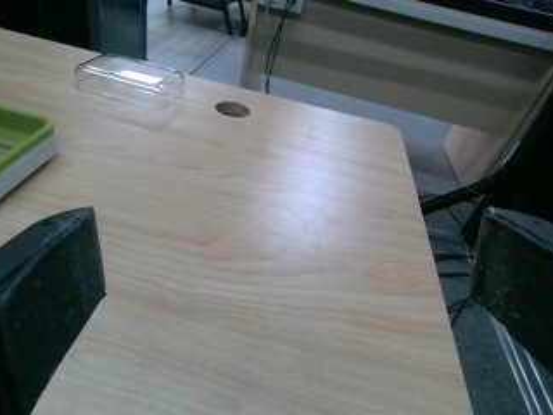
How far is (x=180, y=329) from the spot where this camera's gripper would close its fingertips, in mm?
170

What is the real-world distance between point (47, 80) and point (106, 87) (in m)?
0.083

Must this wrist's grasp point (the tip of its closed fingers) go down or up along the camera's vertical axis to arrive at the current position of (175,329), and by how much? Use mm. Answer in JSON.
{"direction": "down", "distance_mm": 75}

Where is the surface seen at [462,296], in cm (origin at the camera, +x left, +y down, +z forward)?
(-64.6, 31.0, 132.2)

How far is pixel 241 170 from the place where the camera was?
40.9cm

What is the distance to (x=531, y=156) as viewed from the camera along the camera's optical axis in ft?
3.919

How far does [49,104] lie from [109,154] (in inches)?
5.28

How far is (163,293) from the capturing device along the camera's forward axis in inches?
10.55

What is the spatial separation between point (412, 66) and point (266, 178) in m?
1.201

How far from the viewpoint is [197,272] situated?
0.289 m

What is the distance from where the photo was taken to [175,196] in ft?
1.163

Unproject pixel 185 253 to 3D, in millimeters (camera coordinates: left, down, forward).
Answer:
(73, 37, 301)

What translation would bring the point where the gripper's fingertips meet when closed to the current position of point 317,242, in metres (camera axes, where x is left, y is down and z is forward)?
(-0.031, 0.026, 0.229)

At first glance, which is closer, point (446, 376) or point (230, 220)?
point (446, 376)

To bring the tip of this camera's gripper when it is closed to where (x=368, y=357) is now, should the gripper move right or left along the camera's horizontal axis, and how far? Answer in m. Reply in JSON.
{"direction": "right", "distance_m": 0.058}

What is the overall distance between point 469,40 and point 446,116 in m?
0.282

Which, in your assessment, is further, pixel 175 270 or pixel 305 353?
pixel 175 270

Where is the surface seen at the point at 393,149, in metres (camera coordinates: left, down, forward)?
(-0.160, -0.079, 0.520)

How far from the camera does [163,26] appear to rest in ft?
9.864

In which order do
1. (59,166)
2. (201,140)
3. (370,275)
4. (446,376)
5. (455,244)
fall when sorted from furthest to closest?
(455,244)
(201,140)
(59,166)
(370,275)
(446,376)

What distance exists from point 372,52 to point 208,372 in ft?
4.549

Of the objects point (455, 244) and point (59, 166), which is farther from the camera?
point (455, 244)

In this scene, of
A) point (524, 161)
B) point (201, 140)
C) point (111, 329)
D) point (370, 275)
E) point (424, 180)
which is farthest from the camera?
point (424, 180)

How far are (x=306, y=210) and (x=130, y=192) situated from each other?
0.556ft

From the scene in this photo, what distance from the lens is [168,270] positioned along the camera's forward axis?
0.284m

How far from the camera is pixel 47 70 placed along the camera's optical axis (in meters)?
0.514

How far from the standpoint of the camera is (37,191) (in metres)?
0.324
